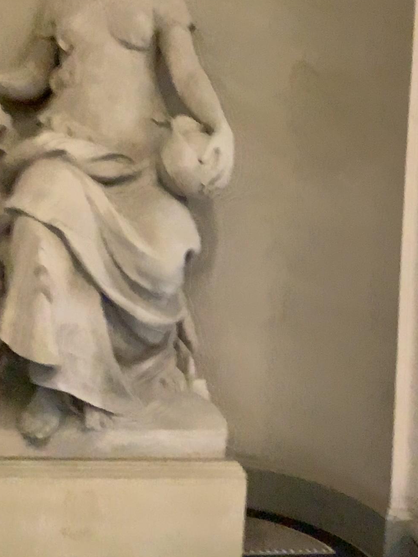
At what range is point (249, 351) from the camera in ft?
14.1

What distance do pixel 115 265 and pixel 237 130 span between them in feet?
5.04

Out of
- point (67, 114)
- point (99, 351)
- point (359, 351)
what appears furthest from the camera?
point (359, 351)

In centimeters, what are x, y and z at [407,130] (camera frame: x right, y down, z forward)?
(103, -77, 350)

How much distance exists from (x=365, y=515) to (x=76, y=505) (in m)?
1.51

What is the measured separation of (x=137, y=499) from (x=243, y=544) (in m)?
0.70

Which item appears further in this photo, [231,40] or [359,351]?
[231,40]

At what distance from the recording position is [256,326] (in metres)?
4.27

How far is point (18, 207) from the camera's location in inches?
117

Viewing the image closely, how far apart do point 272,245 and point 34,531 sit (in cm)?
206

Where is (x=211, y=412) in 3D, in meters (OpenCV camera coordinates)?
(0.01, 0.69, 3.61)

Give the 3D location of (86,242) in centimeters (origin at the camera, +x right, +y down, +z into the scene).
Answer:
(-54, -16, 302)

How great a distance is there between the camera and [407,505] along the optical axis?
3.58 metres

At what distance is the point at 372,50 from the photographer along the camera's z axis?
3.84 meters

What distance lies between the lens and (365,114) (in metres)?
3.86

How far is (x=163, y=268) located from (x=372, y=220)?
133 cm

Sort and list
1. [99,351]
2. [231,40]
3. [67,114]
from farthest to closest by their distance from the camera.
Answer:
1. [231,40]
2. [67,114]
3. [99,351]

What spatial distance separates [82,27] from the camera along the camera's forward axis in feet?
11.9

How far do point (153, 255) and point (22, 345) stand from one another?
702mm

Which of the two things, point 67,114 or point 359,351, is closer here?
point 67,114

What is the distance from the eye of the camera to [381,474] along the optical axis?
12.2 ft

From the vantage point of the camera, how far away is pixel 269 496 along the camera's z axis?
4.18 m

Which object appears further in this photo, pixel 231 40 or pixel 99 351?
pixel 231 40
